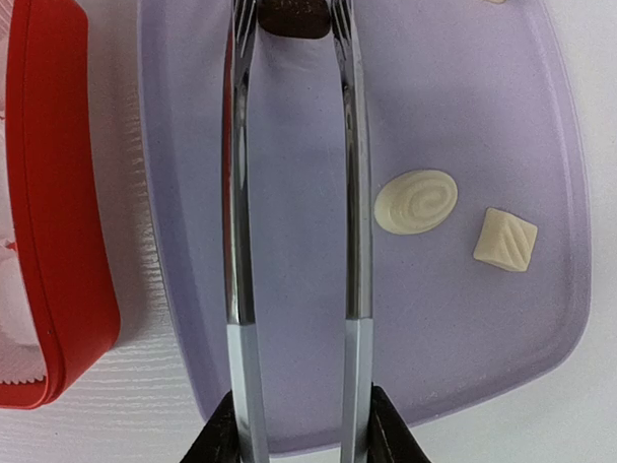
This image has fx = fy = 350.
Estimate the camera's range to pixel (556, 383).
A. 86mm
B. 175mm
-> B
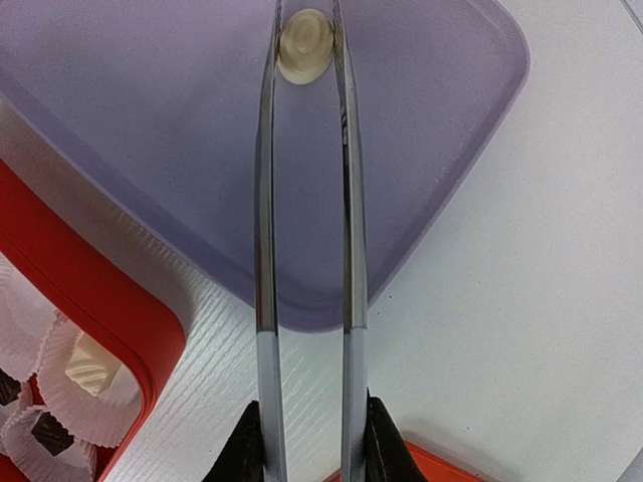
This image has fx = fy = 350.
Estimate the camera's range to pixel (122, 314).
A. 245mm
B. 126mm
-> B
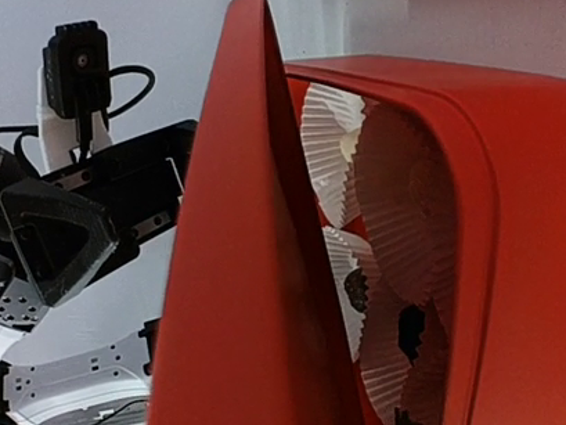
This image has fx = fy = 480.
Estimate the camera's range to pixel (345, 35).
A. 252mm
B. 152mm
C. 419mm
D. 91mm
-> A
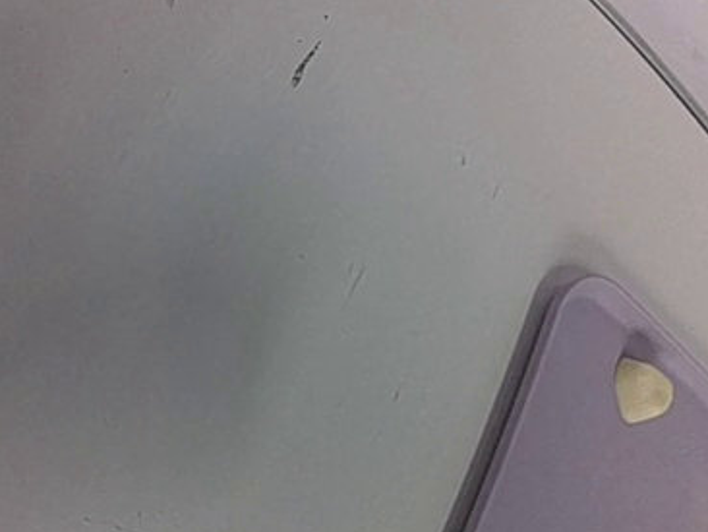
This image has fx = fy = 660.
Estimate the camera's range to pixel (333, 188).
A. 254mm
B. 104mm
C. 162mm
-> A
